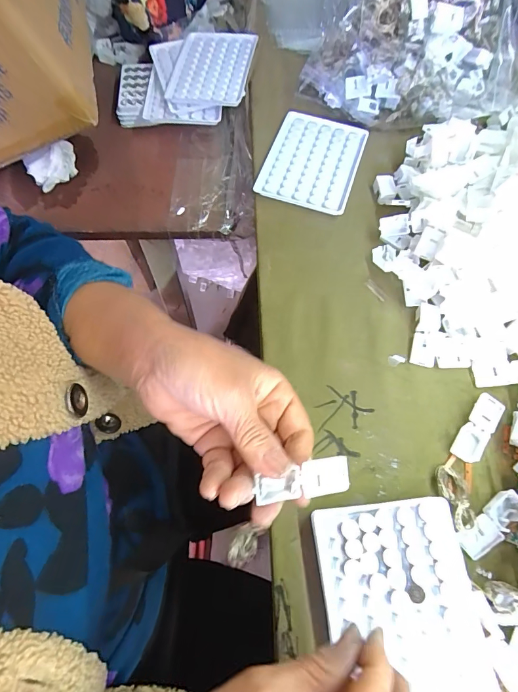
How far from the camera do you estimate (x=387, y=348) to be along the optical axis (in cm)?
32.9

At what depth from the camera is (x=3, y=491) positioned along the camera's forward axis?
22.3 centimetres

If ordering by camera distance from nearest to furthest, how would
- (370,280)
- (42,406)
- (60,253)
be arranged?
(42,406), (60,253), (370,280)

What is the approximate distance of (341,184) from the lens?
0.397m

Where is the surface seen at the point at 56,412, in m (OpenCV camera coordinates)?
(-0.132, 0.043, 0.252)

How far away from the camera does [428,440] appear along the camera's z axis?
0.303m

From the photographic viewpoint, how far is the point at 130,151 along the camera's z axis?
1.581ft

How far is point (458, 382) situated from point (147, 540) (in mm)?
299

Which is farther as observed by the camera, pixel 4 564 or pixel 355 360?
pixel 355 360

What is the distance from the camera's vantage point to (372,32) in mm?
383

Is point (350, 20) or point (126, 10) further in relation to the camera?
point (126, 10)

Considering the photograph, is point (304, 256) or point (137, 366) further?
point (304, 256)

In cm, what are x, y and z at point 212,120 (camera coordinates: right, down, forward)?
(-5.6, -27.1, 46.4)

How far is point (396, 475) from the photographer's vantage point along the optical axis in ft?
0.956

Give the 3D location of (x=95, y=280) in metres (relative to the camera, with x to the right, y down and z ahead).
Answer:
(-0.124, -0.049, 0.293)

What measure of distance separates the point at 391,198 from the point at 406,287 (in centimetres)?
9.8

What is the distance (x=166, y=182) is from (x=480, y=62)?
36.6cm

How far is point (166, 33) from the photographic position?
50.3 centimetres

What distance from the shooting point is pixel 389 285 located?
0.356 m

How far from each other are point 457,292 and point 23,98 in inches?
16.74

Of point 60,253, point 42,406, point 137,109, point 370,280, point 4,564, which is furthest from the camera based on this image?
point 137,109

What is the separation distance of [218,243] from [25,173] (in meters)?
0.631

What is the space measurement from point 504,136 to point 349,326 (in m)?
0.258
